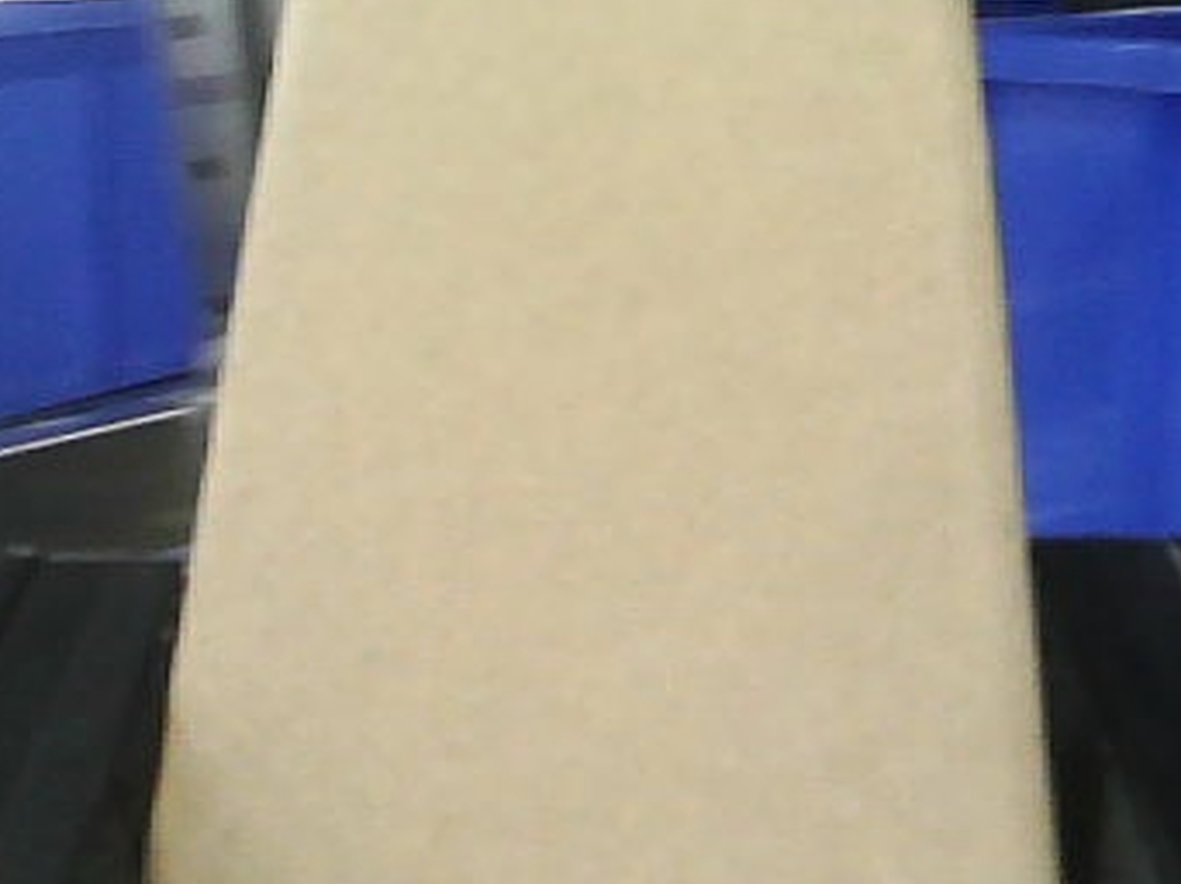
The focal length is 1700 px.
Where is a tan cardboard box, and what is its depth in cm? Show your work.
Location: (619, 288)
Edges: (246, 248), (996, 248)
Apparent span = 996 - 246 = 750 px
True span: about 4.1 cm
Depth = focal length * true span / apparent span = 1700 * 4.1 / 750 = 9.3 cm
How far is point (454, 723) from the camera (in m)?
0.086
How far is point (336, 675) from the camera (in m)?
0.088
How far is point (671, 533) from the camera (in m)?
0.088
